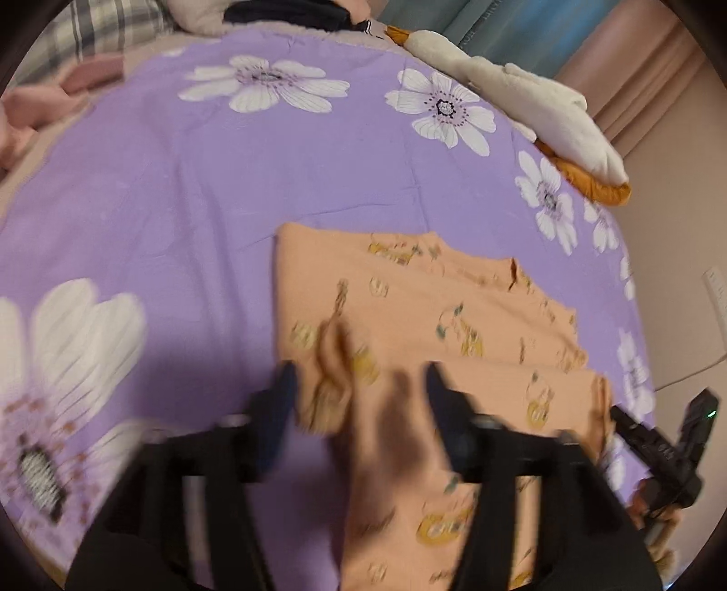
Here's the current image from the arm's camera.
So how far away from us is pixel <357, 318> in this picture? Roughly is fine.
I'd say 155 mm.

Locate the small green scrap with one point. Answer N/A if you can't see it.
N/A

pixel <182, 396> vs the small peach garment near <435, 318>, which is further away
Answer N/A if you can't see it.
I think the small peach garment near <435, 318>.

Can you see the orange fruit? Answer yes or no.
No.

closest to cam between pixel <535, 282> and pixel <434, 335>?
Pixel <434, 335> is closer.

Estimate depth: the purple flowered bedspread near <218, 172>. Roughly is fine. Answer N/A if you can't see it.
About 184 mm from the camera.

